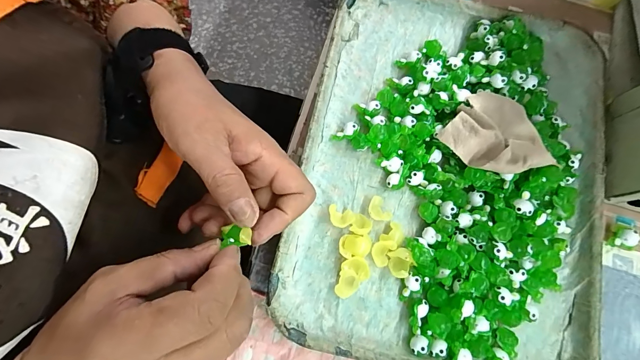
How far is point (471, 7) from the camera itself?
12.88 inches

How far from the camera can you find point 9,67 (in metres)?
0.17

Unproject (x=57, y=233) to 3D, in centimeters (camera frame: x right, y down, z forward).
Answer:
(-15.8, 3.2, 19.6)

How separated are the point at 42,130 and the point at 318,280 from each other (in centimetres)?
21.3

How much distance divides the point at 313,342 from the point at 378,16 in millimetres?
314

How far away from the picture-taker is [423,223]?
28.9 centimetres

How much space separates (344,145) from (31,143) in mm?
220

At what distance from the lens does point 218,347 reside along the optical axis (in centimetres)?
17.0

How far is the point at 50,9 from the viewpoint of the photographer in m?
0.18

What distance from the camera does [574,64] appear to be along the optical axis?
0.33 meters

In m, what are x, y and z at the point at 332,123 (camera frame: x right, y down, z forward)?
(0.012, -0.053, 0.306)

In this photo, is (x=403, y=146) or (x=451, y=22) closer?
(x=403, y=146)

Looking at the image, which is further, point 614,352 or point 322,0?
point 322,0

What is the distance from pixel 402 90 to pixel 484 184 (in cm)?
11.3

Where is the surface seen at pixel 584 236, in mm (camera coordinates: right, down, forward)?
(228, 48, 280)

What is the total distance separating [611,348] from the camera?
10.71 inches

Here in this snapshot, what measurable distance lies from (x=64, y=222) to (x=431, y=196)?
26.5 centimetres

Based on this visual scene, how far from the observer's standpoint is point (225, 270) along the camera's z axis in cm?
18.2

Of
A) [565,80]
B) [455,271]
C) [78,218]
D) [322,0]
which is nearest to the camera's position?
[78,218]

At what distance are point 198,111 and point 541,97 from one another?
29.6cm

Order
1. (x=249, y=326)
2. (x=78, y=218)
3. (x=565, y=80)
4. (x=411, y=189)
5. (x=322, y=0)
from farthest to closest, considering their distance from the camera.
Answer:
1. (x=322, y=0)
2. (x=565, y=80)
3. (x=411, y=189)
4. (x=78, y=218)
5. (x=249, y=326)

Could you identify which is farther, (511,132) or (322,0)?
(322,0)

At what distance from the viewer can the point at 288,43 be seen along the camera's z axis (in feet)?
3.90
